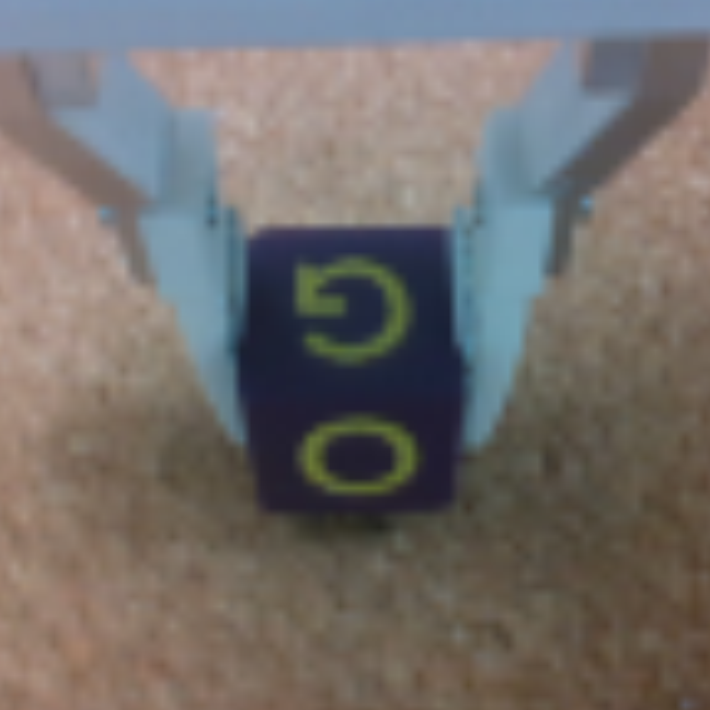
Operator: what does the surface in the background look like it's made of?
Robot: It looks like a speckled tan material, possibly cork or carpet.
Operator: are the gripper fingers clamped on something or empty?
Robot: clamped on a block
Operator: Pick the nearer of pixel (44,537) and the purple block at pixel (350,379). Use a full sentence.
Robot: Between pixel (44,537) and the purple block at pixel (350,379), the one more in the foreground is the purple block at pixel (350,379).
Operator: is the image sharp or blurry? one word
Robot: Blurry
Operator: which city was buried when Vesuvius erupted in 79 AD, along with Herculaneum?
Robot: Pompeii
